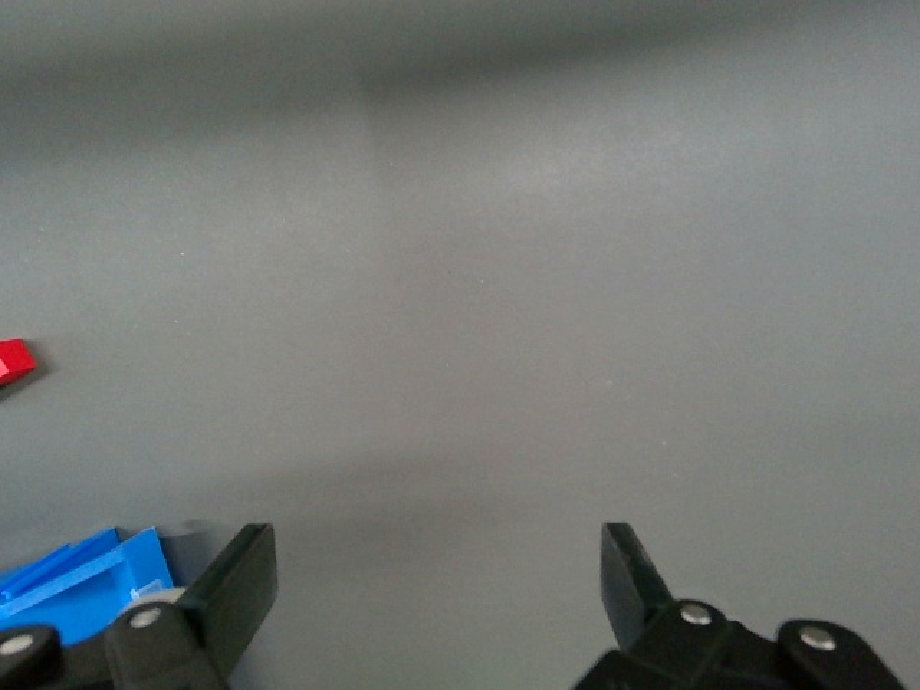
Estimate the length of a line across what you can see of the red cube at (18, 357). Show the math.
Physical size ≈ 4.2 cm
Opposite edges: (18, 339), (18, 380)
Apparent size = 380 − 339 = 41 px
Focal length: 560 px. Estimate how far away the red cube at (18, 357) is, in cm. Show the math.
Distance from the camera = focal length × physical size / apparent size = 560 × 4.2 / 41 = 57.4 cm
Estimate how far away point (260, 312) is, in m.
0.57
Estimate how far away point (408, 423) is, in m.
0.58
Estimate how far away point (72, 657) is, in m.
0.10
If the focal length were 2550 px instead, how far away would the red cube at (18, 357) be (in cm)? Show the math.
Distance from the camera = focal length × physical size / apparent size = 2550 × 4.2 / 41 = 261.2 cm
